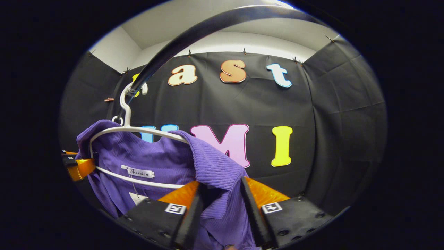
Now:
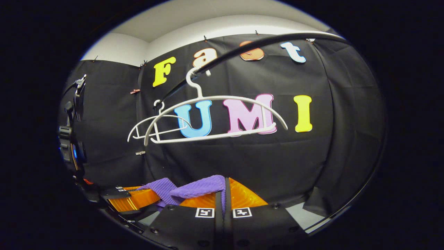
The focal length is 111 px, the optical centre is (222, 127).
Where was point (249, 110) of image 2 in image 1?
[220, 141]
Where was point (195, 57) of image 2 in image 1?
[172, 73]
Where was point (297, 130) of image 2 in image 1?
[273, 164]
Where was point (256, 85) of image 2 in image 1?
[231, 112]
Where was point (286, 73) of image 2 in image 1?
[267, 100]
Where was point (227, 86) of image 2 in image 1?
[197, 110]
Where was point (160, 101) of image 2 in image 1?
[118, 117]
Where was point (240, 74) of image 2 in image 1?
[214, 98]
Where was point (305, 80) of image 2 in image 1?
[288, 107]
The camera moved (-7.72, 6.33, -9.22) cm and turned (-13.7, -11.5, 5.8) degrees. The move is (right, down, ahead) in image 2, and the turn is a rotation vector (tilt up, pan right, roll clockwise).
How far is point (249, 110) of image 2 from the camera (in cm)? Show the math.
Match in image 1: (220, 141)
Lens distortion: small
Corrected for the turn = (220, 141) rotated by (13.7, 11.5, -5.8) degrees = (243, 113)
Disparity in x = 243 − 249 = -6 px, too small to triangulate
Depth ≈ 74.5 cm
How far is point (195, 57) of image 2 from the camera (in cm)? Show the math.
Match in image 1: (172, 73)
Lens distortion: too large to triangulate
Depth ≈ 76.2 cm
